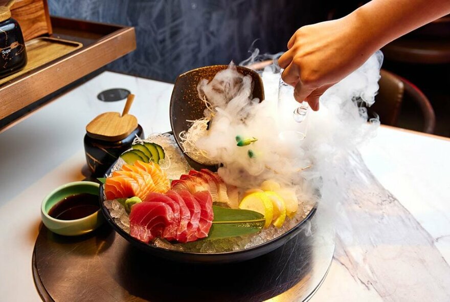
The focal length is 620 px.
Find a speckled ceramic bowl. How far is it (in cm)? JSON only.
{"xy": [196, 106], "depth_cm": 98.5}
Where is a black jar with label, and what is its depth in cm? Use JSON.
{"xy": [107, 151], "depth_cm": 96.0}
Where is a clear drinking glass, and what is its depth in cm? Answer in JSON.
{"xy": [291, 113], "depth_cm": 90.6}
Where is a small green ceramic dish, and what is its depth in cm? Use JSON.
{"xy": [74, 223], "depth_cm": 84.8}
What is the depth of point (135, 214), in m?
0.774
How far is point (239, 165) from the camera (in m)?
0.856
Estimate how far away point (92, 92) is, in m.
1.283
